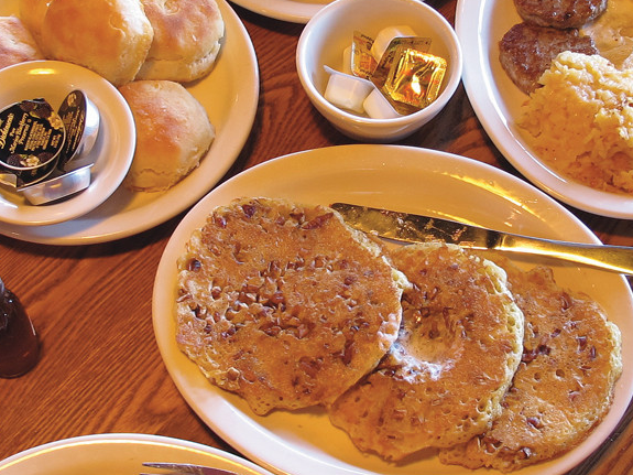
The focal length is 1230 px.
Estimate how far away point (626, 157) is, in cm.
73.8
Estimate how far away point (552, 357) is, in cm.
68.3
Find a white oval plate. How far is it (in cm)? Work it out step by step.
Location: (402, 192)
Endpoints: (168, 375), (620, 276)
Size in the image = √((620 - 168)² + (375 - 276)²) = 463 px
Physical size ≈ 26.2 cm
Distance from the camera = focal length × physical size / size in the image = 1230 × 26.2 / 463 = 69.6 cm
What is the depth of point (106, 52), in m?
0.743
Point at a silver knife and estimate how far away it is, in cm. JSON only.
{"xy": [514, 243], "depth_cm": 71.6}
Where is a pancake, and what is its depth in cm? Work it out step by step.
Location: (285, 302)
Endpoints: (177, 276), (396, 331)
Size in the image = √((396 - 177)² + (331 - 276)²) = 226 px
Physical size ≈ 12.7 cm
Distance from the camera = focal length × physical size / size in the image = 1230 × 12.7 / 226 = 69.1 cm
